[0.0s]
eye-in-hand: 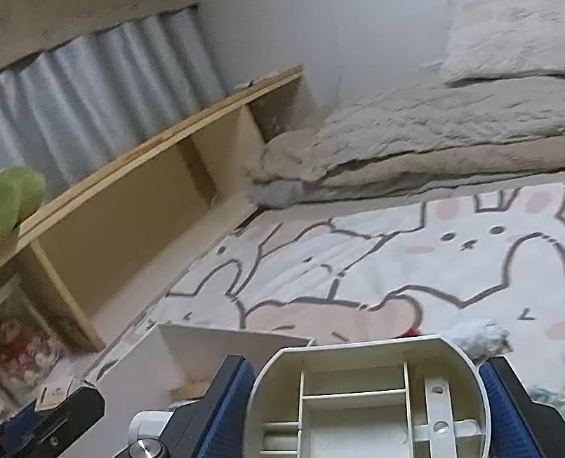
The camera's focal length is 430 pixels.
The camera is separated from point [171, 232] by 124.2 centimetres.
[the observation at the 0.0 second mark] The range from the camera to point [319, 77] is 139.0 centimetres.
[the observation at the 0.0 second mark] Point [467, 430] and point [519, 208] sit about 65.8 centimetres from each other.
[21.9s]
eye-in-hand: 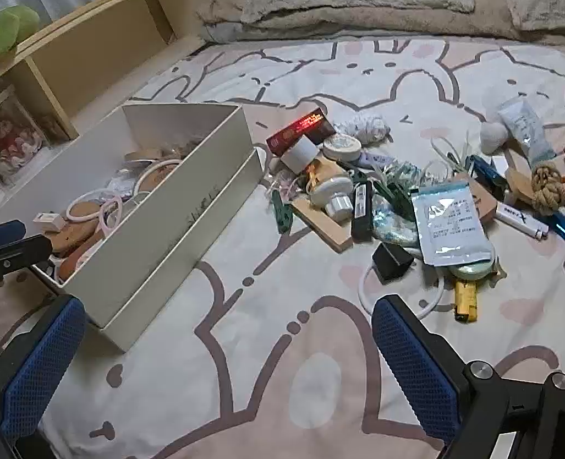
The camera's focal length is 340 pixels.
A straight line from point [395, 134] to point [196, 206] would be 29.7 centimetres long.
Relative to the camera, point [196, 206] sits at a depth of 37.5 centimetres.
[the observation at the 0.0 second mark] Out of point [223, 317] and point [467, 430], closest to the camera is point [467, 430].
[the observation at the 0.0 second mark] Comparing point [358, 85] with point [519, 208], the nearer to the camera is point [519, 208].
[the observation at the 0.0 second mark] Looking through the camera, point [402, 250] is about 70.9 centimetres away.
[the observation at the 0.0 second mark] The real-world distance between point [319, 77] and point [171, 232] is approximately 69.4 centimetres.
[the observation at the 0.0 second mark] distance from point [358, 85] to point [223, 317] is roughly 91.5 centimetres
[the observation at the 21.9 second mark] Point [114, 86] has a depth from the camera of 92.7 centimetres.
